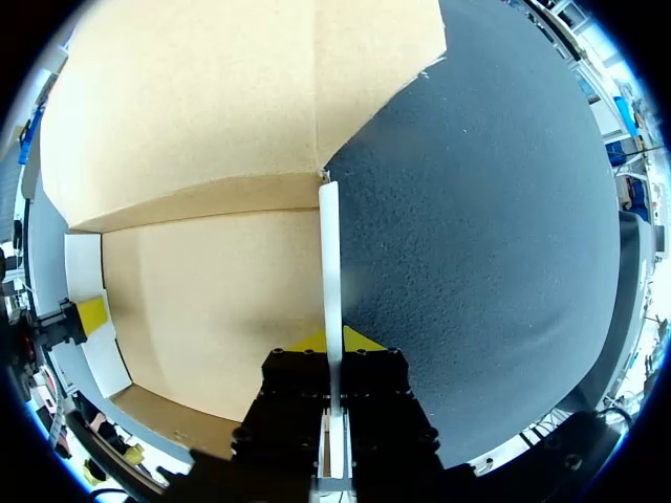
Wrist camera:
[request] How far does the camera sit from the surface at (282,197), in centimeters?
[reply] about 9.7 centimetres
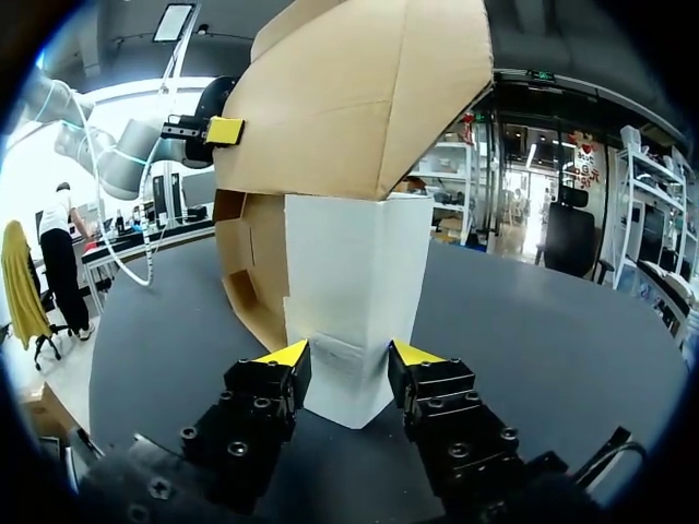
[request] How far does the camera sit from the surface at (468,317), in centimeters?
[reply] about 23.9 centimetres
